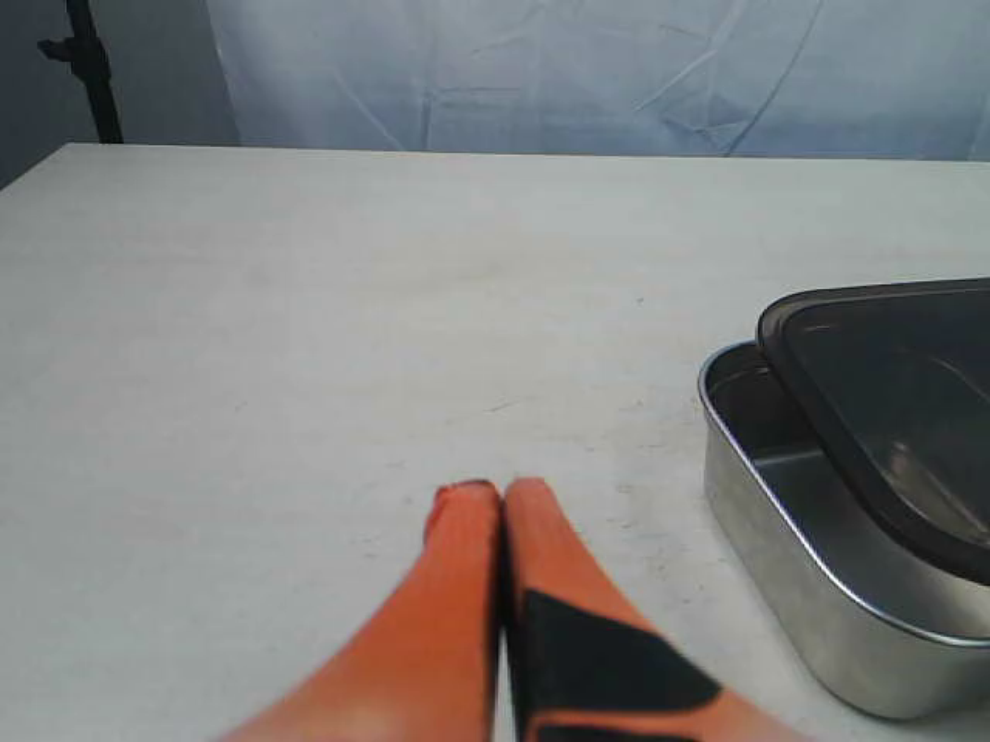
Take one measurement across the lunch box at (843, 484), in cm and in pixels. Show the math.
Real size ≈ 15.4 cm
Endpoints: (843, 288), (843, 701)
Size in pixels = 701 − 288 = 413 px
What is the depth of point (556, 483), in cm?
35.1
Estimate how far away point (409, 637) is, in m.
0.075
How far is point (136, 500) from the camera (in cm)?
34.2
